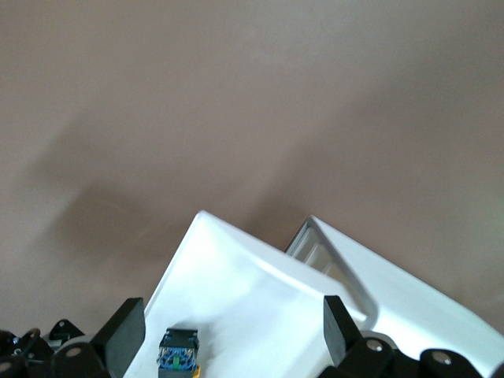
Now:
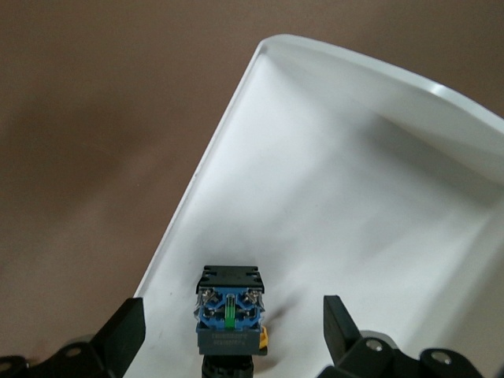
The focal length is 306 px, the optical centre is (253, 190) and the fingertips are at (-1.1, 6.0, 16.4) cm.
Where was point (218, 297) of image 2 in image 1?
[170, 352]
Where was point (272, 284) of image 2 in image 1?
[208, 340]
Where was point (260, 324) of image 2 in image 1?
[194, 366]
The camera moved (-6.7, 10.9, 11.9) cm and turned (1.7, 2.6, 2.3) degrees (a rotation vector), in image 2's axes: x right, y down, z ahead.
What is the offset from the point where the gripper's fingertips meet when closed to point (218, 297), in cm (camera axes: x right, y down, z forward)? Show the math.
Same point in image 1: (170, 352)
Lens distortion: small
Corrected for the turn = (170, 352) rotated by (-1.7, -2.6, -2.3) degrees = (160, 370)
Parallax in y = 370 - 297 = 73 px
Pixels from centre = 370 - 190 = 180 px
Depth = (focal length · move down - pixels from centre · move ahead) / parallax = (306 · 10.9 - 180 · 11.9) / 73 = (3335.4 - 2142) / 73 = 1193.4 / 73 = 16.3 cm
Right of the camera = (x - centre x) · depth / focal length = (218 - 253) · 16.3 / 306 = -1.9 cm
Down from the camera = (y - centre y) · depth / focal length = (297 - 190) · 16.3 / 306 = 5.7 cm
Offset = (right, down, depth) - fingertips = (-1.9, 5.7, 16.3) - (-1.1, 6.0, 16.4) = (-0.8, -0.3, -0.1) cm
If I closed now, would that point be between the fingertips? yes
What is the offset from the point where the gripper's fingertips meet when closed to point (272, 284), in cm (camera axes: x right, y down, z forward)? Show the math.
Same point in image 1: (208, 340)
Lens distortion: small
Corrected for the turn = (208, 340) rotated by (-1.7, -2.6, -2.3) degrees = (199, 355)
Parallax in x = 199 - 272 = -73 px
Pixels from centre = 199 - 253 = -54 px
Depth = (focal length · move right - pixels from centre · move ahead) / parallax = (306 · (-6.7) - (-54) · 11.9) / (-73) = (-2050.2 - (-642.6)) / (-73) = -1407.6 / (-73) = 19.3 cm
Right of the camera = (x - centre x) · depth / focal length = (272 - 253) · 19.3 / 306 = 1.2 cm
Down from the camera = (y - centre y) · depth / focal length = (284 - 190) · 19.3 / 306 = 5.9 cm
Offset = (right, down, depth) - fingertips = (1.2, 5.9, 19.3) - (-1.1, 6.0, 16.4) = (2.3, -0.1, 2.9) cm
If I closed now, would that point be between the fingertips? no
